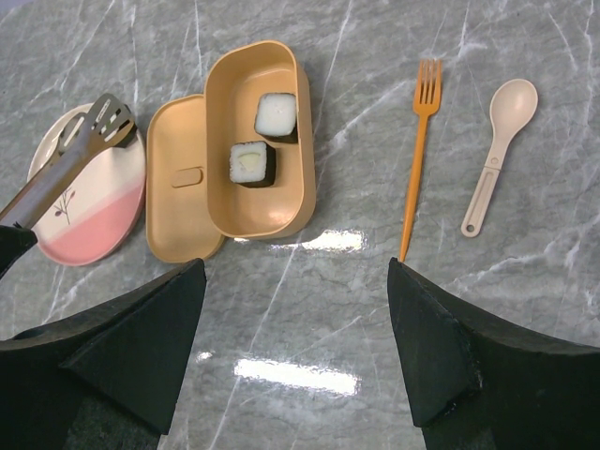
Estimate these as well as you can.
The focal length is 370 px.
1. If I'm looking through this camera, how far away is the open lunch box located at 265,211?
I'd say 0.373 m.
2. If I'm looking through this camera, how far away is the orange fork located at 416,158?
I'd say 0.323 m.
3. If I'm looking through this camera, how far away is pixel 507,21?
I'd say 0.317 m.
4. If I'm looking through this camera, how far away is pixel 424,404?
I'd say 0.101 m.
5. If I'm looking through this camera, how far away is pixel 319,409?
I'd say 0.332 m.
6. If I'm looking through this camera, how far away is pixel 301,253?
I'd say 0.357 m.
